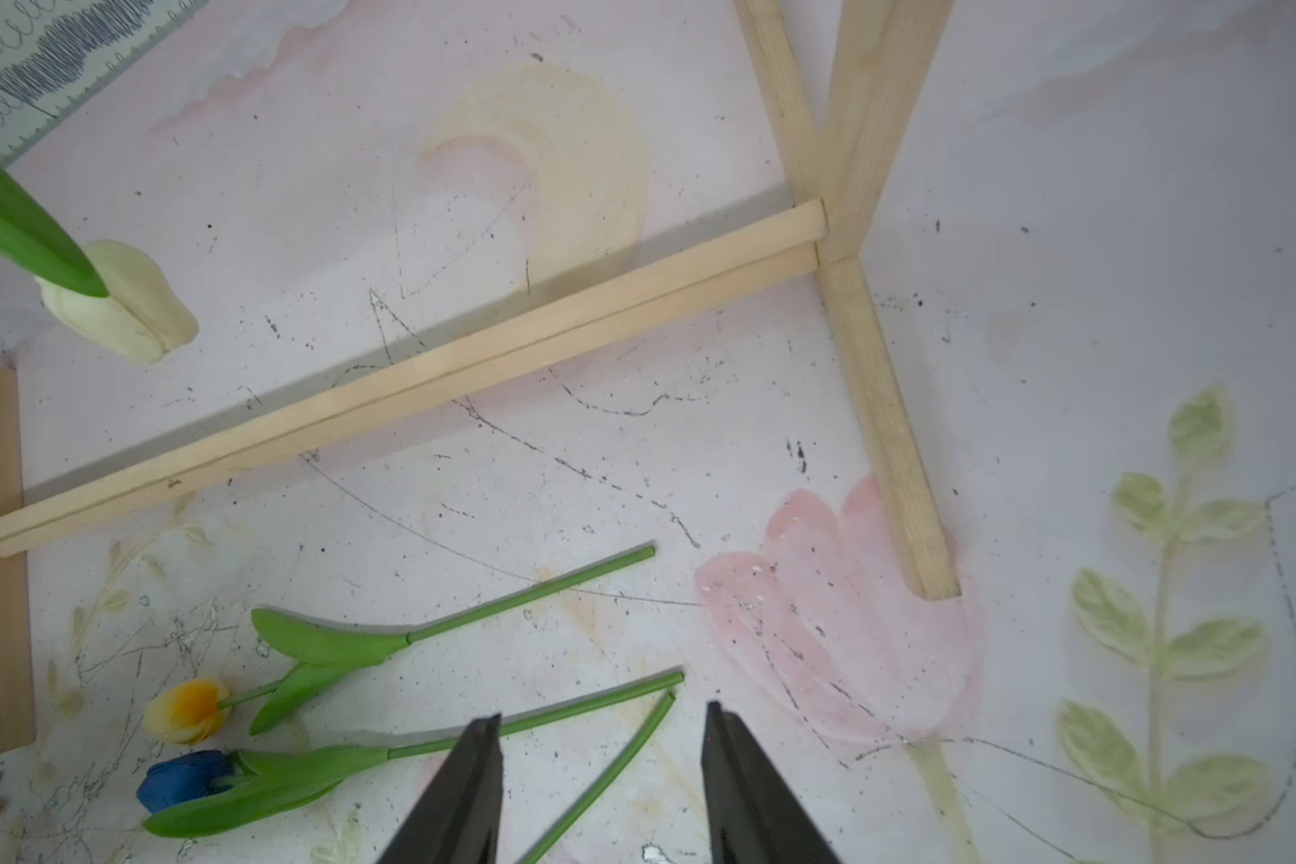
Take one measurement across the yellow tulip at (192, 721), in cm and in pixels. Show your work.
Real span ≈ 3.2 cm
Edge pixels: (176, 687), (202, 740)
Span in pixels = √((202 − 176)² + (740 − 687)²) = 59 px
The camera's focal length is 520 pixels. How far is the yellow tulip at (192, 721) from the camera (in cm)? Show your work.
Depth = focal length × real span ÷ span in pixels = 520 × 3.2 ÷ 59 = 28.2 cm
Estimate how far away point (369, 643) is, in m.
0.277
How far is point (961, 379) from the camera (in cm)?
20.7
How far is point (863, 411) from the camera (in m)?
0.205
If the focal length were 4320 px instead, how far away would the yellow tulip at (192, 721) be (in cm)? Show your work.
Depth = focal length × real span ÷ span in pixels = 4320 × 3.2 ÷ 59 = 234.3 cm
